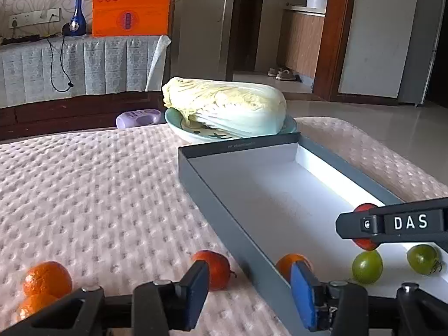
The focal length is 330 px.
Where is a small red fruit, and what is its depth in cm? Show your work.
Position in the image: (219, 265)
Opposite edges: (204, 250), (225, 287)
Size in pixels = sqrt((225 - 204)**2 + (287 - 250)**2) = 43 px
True size ~ 3.2 cm
Depth = focal length * true size / size in pixels = 330 * 3.2 / 43 = 24.6 cm
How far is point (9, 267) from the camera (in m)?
0.22
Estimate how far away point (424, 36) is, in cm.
271.5
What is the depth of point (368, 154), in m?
0.51
